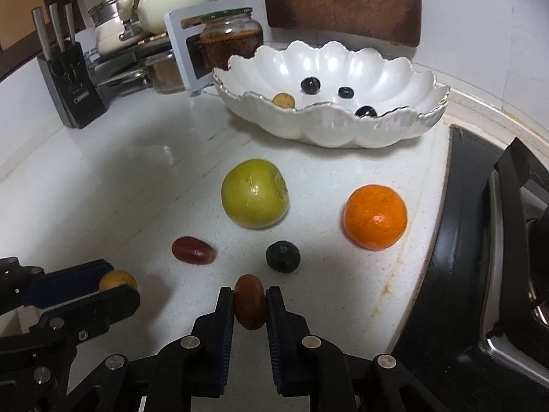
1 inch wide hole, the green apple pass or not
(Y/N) N
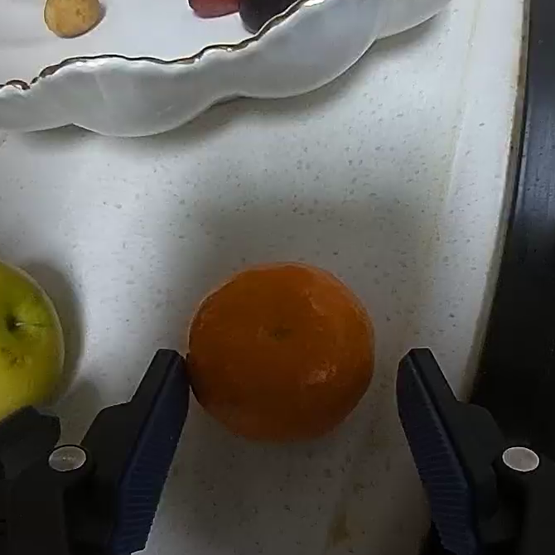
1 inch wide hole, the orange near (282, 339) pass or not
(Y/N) N
